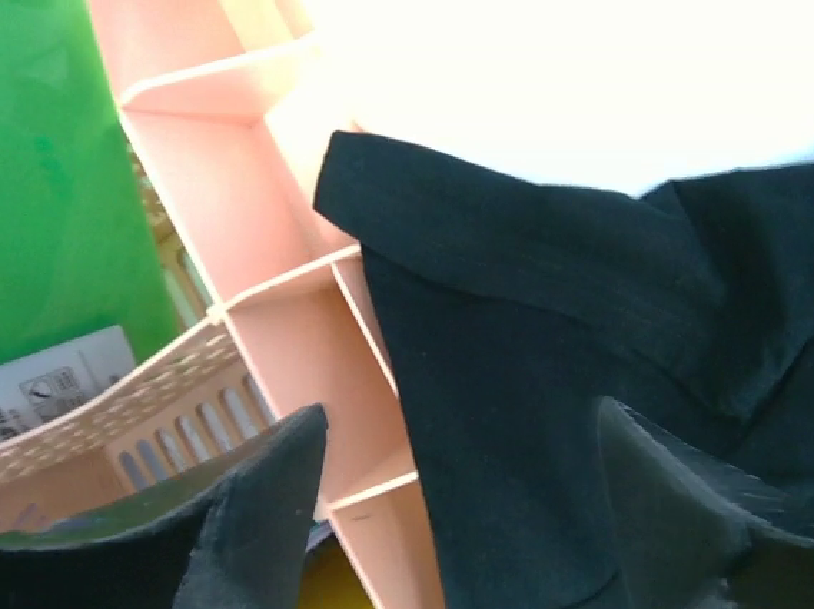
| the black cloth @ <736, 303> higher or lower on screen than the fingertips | higher |
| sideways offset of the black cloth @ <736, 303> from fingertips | 9.3 cm right |
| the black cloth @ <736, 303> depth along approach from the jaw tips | 5.0 cm |
